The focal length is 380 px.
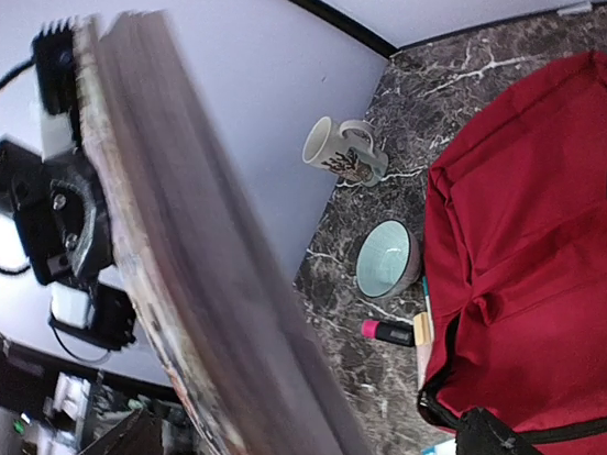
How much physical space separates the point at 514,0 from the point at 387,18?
315mm

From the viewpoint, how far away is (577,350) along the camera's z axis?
0.791 ft

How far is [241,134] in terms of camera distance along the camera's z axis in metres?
0.807

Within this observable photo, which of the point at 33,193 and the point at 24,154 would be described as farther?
the point at 24,154

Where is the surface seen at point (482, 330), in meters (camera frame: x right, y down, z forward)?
(0.190, 0.108, 0.359)

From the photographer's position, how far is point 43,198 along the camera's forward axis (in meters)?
0.173

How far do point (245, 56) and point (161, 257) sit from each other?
806 mm

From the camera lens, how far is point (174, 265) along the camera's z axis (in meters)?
0.071

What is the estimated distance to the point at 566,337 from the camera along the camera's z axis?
0.264 metres

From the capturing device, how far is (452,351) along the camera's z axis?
1.175 ft

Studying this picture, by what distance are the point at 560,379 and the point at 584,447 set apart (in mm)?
59

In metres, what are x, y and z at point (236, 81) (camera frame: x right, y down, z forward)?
(-0.146, -0.320, 0.777)

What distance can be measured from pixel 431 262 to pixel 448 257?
2.4 centimetres

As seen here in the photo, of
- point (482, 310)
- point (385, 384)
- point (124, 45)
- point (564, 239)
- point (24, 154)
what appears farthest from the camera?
point (385, 384)

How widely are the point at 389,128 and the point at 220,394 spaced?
71.9 cm

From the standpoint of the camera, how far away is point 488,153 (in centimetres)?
40.4

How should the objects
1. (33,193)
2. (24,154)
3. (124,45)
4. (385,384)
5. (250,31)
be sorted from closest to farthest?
1. (124,45)
2. (33,193)
3. (24,154)
4. (385,384)
5. (250,31)

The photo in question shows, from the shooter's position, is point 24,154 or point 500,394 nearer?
point 24,154

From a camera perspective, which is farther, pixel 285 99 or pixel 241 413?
pixel 285 99

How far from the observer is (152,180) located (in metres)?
0.071

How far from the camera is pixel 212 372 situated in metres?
0.070

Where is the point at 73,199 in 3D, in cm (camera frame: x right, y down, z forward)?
(-11.8, -1.5, 16.9)

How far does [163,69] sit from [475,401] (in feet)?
0.958
